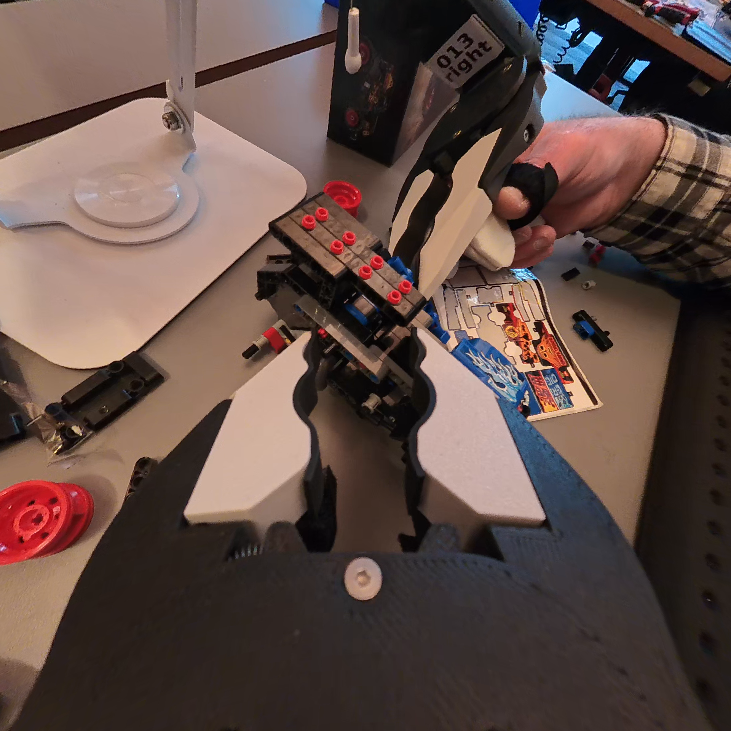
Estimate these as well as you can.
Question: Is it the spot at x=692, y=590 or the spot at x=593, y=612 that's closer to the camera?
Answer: The spot at x=593, y=612

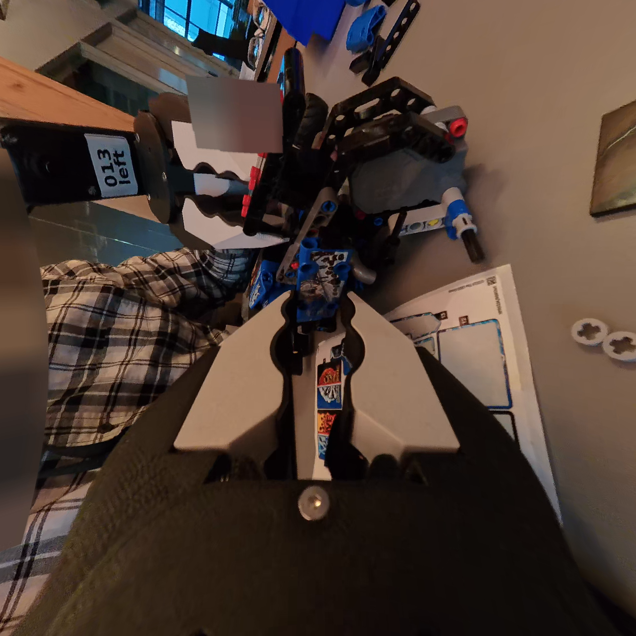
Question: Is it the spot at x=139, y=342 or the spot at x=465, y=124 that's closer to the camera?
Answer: The spot at x=465, y=124

